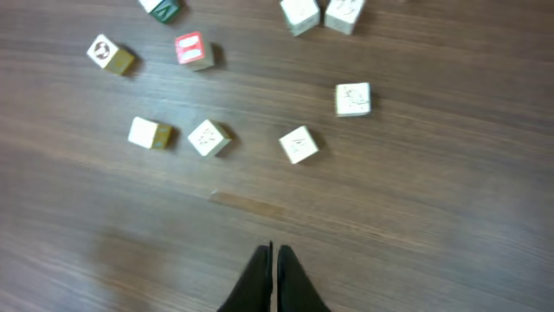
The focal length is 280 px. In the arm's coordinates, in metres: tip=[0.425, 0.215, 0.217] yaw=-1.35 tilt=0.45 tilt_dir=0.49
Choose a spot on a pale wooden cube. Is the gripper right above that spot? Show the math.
Pale wooden cube: pixel (299, 144)
Going straight down, the gripper lands at: (300, 185)
Gap right in the picture ≈ -0.002 m
Gap up in the picture ≈ 0.047 m
Picture right, in the arm's axes = (cos(yaw), sin(yaw)) = (cos(-1.35), sin(-1.35)) = (0.219, -0.976)
Picture up, in the arm's axes = (-sin(yaw), cos(yaw)) = (0.976, 0.219)
Move = gap right · picture right + gap up · picture up = -0.002 · (0.219, -0.976) + 0.047 · (0.976, 0.219) = (0.045, 0.012) m
Target = tip + move = (0.425, 0.215) + (0.045, 0.012) = (0.470, 0.227) m
Length of the move = √(0.045² + 0.012²) = 0.047 m
Lined up (within 0.02 m)? 0.047 ≥ 0.02, so no
